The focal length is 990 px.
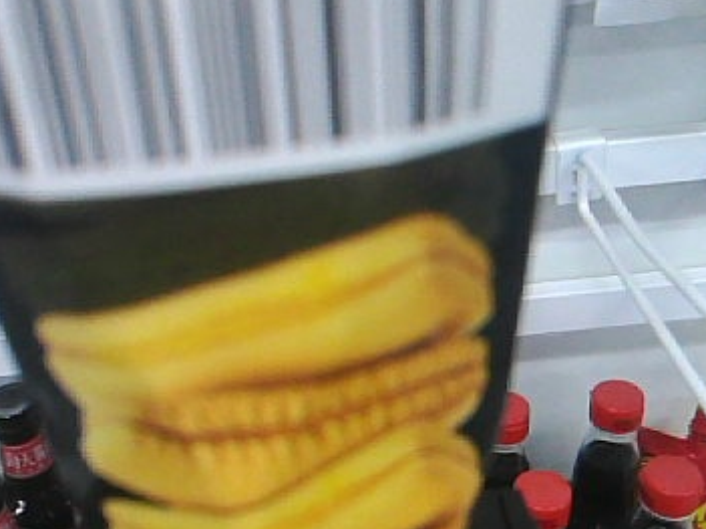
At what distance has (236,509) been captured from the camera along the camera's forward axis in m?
0.065

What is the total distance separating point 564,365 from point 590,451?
0.062 metres

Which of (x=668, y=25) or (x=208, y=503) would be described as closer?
(x=208, y=503)

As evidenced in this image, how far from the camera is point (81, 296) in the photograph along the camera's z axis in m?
0.061

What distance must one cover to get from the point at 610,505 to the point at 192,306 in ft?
1.885

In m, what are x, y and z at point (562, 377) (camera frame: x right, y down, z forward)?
(0.137, 0.075, 0.651)

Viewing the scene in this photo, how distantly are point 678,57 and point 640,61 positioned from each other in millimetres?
20

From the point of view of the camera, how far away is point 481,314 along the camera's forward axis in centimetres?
7.0

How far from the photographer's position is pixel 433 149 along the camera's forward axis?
61 mm

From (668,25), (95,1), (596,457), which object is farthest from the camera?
(596,457)

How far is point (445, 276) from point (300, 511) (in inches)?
0.74

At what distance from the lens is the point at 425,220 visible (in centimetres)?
6.3

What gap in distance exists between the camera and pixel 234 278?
0.061 meters

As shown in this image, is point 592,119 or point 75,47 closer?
point 75,47

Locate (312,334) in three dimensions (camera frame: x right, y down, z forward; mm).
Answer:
(-3, 5, 63)

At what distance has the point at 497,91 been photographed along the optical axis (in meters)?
0.062

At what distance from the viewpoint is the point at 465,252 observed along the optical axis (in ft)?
0.218

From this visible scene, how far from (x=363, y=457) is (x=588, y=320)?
55.4 cm

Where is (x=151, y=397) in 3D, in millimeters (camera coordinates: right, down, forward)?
(-13, 9, 63)

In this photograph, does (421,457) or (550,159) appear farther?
(550,159)

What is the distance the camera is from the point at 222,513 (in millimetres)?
66

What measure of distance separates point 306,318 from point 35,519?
0.587 meters

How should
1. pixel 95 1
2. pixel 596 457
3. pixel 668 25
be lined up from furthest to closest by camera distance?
pixel 596 457 → pixel 668 25 → pixel 95 1
